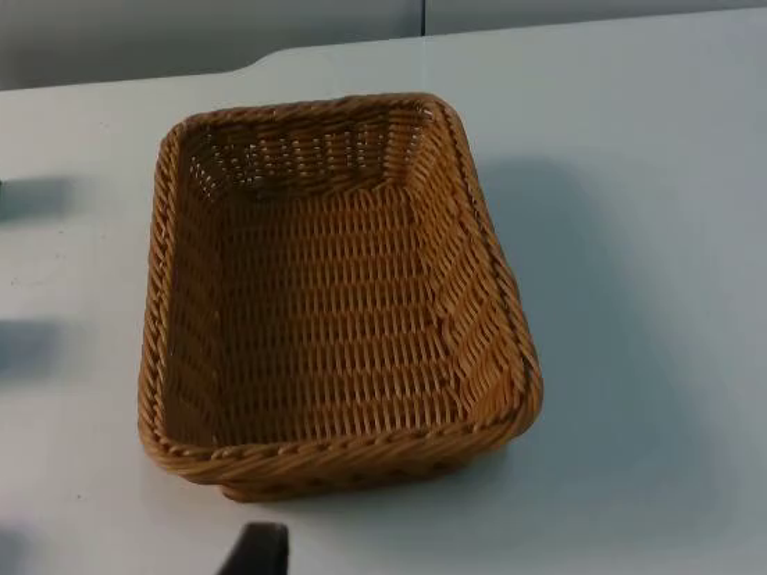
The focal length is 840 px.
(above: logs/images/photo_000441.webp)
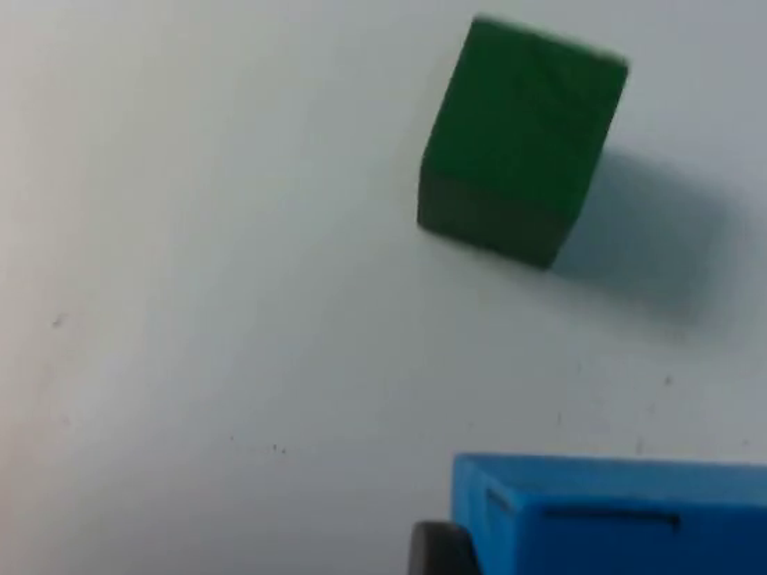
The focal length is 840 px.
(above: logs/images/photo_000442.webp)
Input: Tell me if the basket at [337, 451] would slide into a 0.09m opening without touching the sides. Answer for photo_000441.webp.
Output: Nope
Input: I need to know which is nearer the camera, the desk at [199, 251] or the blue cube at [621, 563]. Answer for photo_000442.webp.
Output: blue cube
